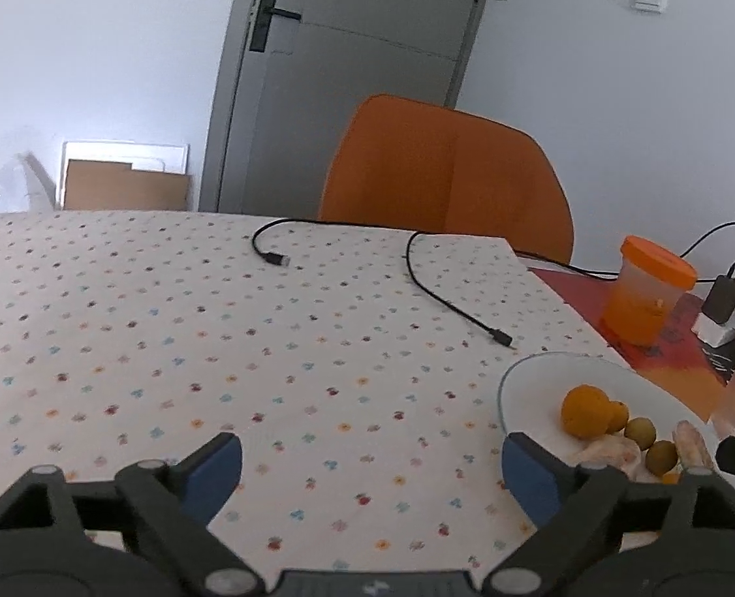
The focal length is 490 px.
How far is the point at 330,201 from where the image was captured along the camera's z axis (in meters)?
0.72

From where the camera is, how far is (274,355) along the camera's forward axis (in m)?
0.34

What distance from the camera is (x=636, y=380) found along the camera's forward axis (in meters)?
0.36

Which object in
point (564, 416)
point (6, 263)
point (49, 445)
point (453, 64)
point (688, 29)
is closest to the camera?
point (49, 445)

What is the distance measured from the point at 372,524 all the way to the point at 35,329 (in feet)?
0.89

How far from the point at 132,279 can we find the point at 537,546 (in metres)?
0.40

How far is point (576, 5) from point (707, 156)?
0.68 m

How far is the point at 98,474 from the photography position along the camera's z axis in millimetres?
215

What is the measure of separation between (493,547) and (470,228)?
0.70 meters

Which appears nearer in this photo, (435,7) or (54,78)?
(54,78)

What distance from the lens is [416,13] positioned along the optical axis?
158.6cm

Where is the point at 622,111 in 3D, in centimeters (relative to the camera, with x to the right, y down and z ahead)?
(64.8, -48.8, 105.9)

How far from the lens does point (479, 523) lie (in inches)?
9.76

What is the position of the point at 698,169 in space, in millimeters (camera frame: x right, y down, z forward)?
(720, -294, 858)

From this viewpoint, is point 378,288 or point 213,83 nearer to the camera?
point 378,288

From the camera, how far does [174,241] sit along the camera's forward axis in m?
0.46

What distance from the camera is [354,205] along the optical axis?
73.6 cm

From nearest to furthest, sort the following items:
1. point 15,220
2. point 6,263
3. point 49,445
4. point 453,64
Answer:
point 49,445 → point 6,263 → point 15,220 → point 453,64

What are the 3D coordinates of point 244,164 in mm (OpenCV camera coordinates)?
(-449, -494, 1694)

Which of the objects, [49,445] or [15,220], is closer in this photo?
[49,445]

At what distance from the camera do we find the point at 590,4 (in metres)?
1.12

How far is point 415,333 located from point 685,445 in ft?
0.79

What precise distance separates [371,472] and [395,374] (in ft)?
0.33
